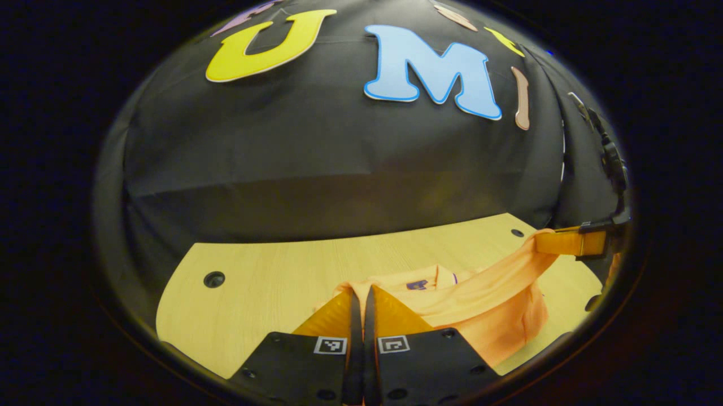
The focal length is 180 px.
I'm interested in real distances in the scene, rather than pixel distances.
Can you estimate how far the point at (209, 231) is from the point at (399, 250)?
about 50.9 cm
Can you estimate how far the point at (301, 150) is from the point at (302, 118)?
about 8.0 cm
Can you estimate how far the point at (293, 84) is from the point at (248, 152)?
about 19.6 cm
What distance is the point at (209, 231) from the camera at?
about 36.3 cm
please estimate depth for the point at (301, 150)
about 34.3 cm
